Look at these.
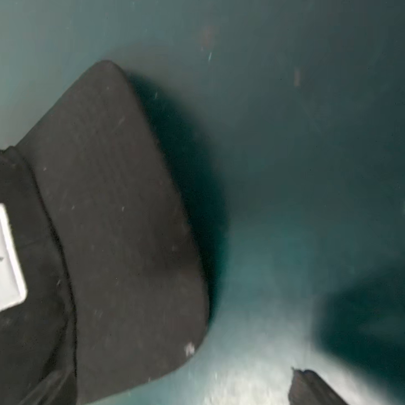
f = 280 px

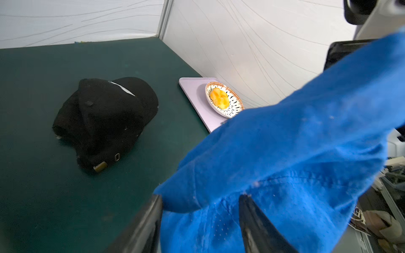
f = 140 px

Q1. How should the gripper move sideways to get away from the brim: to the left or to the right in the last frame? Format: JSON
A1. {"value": "right"}

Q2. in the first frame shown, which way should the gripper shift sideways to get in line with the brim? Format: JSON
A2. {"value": "left"}

